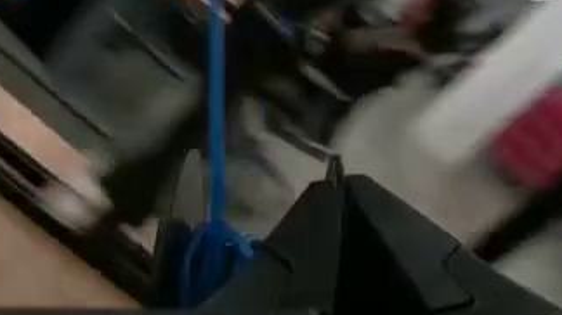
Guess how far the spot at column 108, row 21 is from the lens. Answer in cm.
Estimated at 227.5 centimetres.
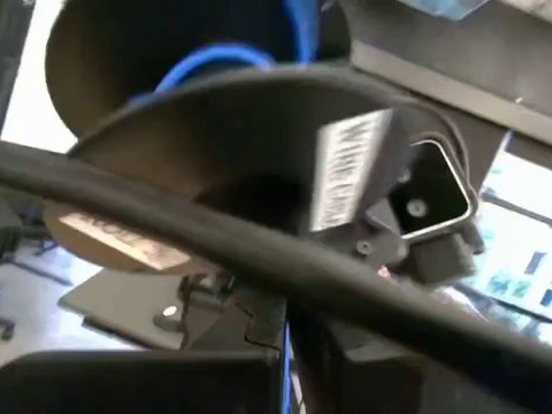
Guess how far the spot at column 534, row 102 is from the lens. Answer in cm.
Estimated at 313.6 centimetres.
